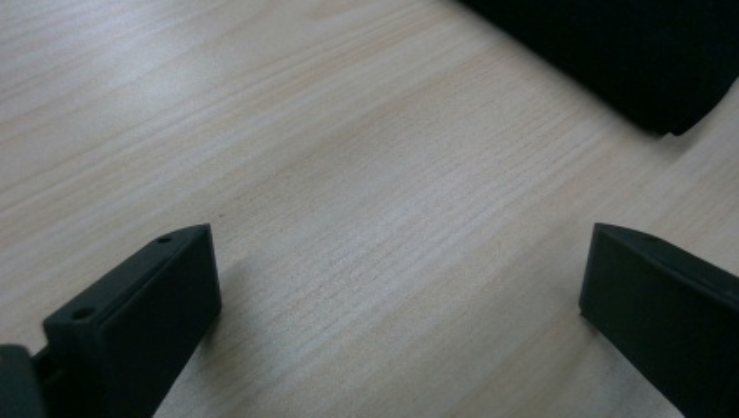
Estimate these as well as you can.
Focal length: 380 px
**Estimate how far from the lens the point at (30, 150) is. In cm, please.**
12.3 cm

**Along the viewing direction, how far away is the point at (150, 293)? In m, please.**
0.064 m

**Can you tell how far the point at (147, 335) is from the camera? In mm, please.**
63 mm

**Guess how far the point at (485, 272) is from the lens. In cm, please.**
10.7 cm

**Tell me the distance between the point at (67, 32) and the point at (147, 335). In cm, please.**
14.8 cm

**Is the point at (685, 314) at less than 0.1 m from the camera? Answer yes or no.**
yes

